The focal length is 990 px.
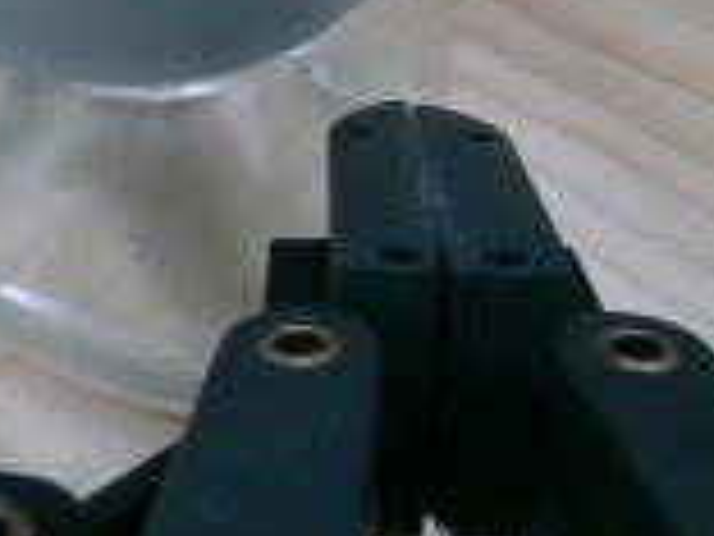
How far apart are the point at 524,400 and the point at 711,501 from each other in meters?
0.022

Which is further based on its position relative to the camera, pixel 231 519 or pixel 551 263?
pixel 551 263

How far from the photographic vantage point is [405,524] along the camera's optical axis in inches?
3.33

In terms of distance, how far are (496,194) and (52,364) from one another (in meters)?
0.077

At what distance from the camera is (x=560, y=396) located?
73 mm

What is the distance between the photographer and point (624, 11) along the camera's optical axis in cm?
18.4

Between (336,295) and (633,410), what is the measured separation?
0.025 m

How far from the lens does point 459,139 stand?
0.101 metres

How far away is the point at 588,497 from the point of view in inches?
2.67

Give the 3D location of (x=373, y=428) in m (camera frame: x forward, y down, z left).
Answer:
(0.066, 0.010, -0.001)

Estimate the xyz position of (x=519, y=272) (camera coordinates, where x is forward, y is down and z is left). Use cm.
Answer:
(7.8, 0.0, -1.3)

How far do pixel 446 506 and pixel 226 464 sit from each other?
0.029 m

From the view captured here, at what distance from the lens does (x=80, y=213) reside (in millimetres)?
153

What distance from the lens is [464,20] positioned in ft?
0.594

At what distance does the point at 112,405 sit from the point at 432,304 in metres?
0.072

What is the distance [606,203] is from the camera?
0.523 feet

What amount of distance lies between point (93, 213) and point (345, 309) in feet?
0.276

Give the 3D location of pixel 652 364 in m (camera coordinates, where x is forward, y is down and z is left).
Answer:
(0.072, 0.007, -0.021)

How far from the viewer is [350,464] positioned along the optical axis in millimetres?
62
